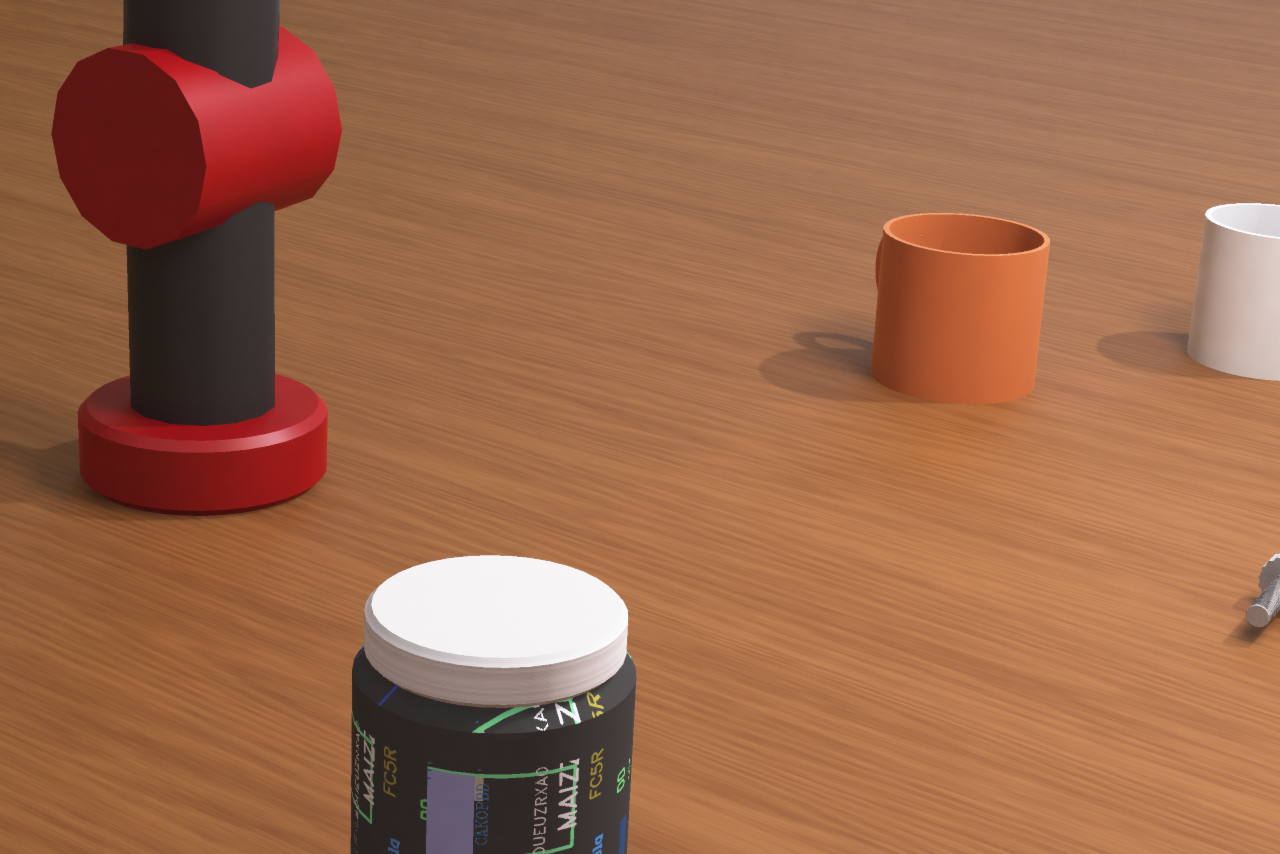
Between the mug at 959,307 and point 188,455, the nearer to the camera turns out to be point 188,455.
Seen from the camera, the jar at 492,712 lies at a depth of 62 centimetres.
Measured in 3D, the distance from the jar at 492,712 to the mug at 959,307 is 61 centimetres.
